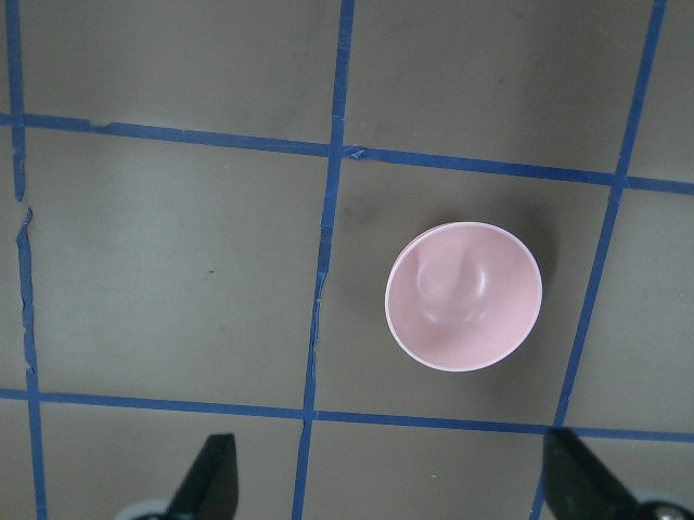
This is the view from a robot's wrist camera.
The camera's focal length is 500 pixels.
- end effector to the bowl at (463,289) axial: 10.7 in.
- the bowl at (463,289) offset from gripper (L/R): 3.3 in to the right.
